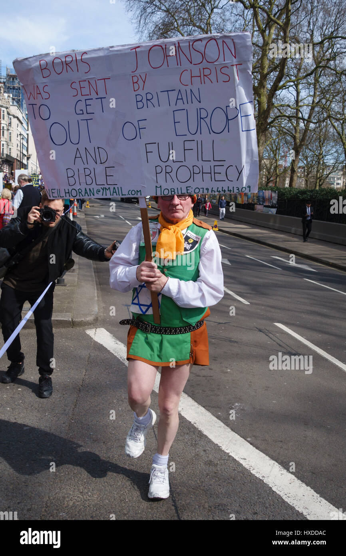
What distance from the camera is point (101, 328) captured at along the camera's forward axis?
272 inches

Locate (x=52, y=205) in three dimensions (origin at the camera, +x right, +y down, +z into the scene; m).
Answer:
(-1.03, -0.62, 4.15)

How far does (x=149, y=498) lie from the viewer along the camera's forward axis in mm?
2973

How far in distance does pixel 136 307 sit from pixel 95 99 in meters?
1.27

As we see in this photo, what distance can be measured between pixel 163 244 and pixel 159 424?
114 centimetres

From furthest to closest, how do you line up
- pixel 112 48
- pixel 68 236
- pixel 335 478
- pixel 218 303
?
pixel 218 303, pixel 68 236, pixel 335 478, pixel 112 48

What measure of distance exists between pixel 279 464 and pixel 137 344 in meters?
1.50

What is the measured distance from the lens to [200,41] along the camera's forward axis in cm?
277

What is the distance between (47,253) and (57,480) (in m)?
1.97

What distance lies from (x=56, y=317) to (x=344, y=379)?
152 inches

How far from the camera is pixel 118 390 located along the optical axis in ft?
15.5

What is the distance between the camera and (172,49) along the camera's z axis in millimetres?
2785

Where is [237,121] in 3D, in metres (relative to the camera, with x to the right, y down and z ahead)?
(0.37, -0.91, 2.82)

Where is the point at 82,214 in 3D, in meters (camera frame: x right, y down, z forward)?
(-5.84, -4.07, 31.22)

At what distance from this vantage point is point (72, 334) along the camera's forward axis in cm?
652

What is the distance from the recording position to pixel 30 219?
13.4 ft

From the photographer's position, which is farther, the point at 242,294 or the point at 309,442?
the point at 242,294

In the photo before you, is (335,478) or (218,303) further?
(218,303)

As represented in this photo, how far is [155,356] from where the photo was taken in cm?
291

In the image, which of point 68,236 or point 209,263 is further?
point 68,236

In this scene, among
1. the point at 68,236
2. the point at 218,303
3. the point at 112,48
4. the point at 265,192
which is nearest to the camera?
the point at 112,48

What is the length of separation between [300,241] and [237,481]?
70.7ft

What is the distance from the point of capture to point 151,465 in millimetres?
3383
